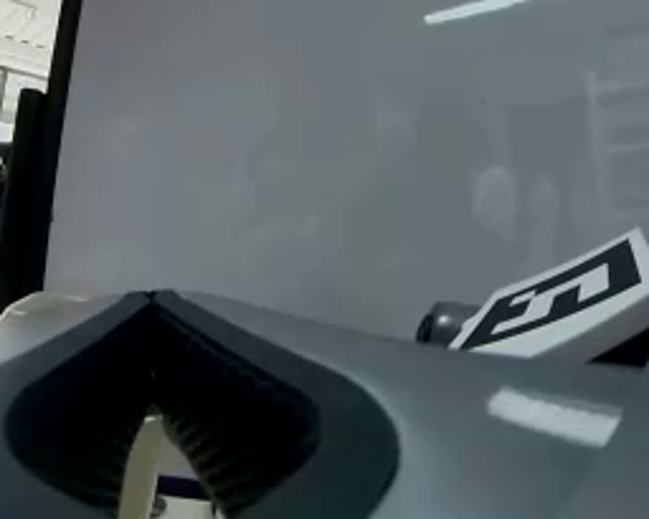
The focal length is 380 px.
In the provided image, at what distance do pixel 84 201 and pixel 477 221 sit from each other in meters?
0.32

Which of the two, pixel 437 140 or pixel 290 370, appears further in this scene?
pixel 437 140

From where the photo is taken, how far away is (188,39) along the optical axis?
10.10 inches

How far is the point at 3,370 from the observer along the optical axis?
0.192 feet

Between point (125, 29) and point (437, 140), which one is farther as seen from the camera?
point (437, 140)

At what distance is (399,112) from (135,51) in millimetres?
223

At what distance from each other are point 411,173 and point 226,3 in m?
0.20

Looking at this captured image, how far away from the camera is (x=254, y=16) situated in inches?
10.63

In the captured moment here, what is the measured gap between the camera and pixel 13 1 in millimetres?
1797

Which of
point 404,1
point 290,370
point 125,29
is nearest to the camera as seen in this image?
point 290,370

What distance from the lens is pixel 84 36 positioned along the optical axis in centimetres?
23.0

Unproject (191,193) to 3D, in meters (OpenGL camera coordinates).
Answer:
(-0.096, 0.046, -0.275)

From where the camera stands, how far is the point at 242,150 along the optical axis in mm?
282

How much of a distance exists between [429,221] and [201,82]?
0.702 ft

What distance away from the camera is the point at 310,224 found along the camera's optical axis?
305 mm

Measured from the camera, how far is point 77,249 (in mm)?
257

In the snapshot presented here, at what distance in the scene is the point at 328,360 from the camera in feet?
0.29

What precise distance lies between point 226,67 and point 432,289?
24.3cm

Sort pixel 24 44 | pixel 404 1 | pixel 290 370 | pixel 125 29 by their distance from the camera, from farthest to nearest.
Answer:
pixel 24 44, pixel 404 1, pixel 125 29, pixel 290 370

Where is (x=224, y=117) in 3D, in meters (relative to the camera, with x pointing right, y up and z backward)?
(-0.071, 0.106, -0.274)

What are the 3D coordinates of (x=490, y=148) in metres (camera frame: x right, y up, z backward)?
(0.148, 0.086, -0.347)

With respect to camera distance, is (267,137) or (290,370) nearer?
(290,370)

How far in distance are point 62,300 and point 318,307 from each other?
0.20m
